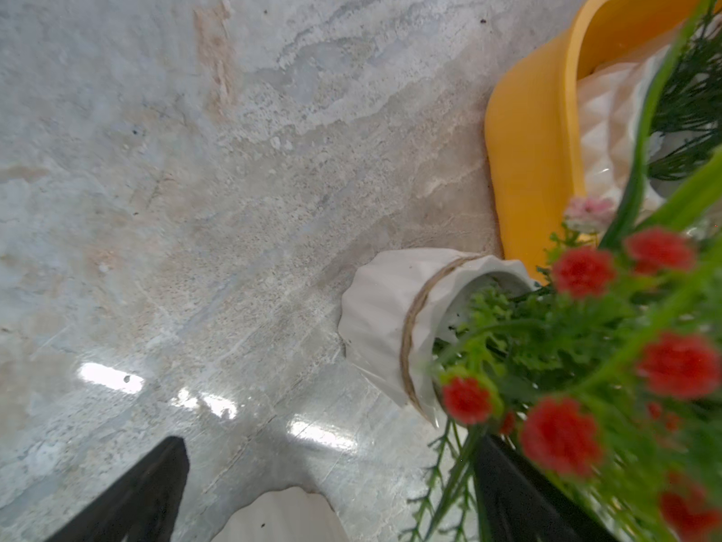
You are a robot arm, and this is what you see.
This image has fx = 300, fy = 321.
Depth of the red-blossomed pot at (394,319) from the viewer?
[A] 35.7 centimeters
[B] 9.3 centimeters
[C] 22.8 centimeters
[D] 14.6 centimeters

[D]

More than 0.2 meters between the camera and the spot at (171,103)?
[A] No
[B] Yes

[A]

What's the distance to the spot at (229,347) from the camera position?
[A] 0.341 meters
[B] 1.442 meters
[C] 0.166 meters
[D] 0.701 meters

[C]

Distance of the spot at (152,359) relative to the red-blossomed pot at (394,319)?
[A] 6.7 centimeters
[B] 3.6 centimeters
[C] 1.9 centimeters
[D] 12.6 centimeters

[D]

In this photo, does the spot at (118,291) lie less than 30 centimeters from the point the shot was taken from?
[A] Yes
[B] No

[A]

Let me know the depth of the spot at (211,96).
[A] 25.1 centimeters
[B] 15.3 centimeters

[B]

